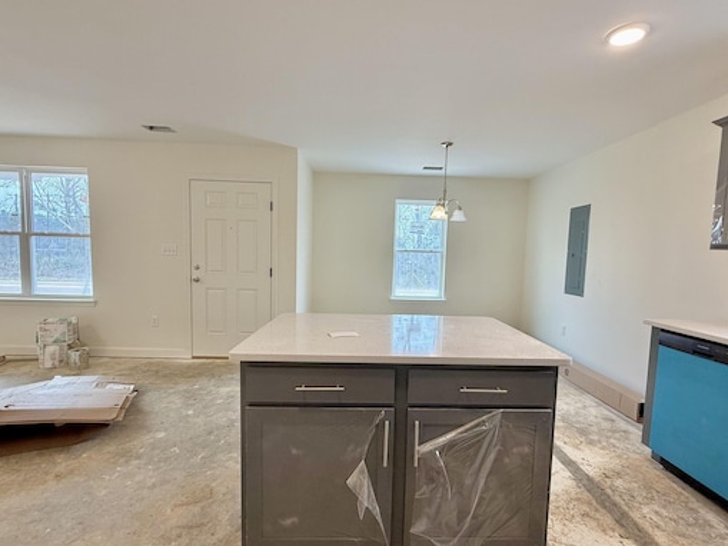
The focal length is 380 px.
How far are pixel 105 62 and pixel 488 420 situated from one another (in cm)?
292

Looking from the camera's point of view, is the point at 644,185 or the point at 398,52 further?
the point at 644,185

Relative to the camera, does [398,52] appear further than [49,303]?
No

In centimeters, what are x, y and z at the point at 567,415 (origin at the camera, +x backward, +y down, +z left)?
(-291, 112, -160)

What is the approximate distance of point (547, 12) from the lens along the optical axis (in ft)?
5.69

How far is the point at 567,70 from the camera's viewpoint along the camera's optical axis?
2.26 m

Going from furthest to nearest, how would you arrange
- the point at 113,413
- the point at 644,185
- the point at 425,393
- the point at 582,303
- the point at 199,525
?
1. the point at 582,303
2. the point at 644,185
3. the point at 113,413
4. the point at 199,525
5. the point at 425,393

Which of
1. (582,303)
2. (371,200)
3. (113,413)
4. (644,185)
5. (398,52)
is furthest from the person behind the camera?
(371,200)

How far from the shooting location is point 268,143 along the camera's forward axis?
402 cm

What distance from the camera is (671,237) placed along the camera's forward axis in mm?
2808

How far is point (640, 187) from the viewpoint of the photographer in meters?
3.17

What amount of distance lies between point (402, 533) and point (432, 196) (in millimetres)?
4692

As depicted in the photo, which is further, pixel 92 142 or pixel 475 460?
pixel 92 142

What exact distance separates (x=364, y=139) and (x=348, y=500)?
322 cm

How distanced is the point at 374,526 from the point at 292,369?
2.24 feet

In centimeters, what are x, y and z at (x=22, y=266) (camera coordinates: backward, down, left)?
(-423, -6, 364)

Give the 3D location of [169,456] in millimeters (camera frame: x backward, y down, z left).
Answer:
(-2297, 1100, 1154)

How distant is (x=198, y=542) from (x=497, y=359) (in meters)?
1.47

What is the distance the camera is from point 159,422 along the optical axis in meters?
2.74

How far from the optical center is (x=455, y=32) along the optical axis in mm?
1928

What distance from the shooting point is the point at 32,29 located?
2.10 metres

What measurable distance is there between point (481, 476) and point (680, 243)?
2496 millimetres

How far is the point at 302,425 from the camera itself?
1.41m
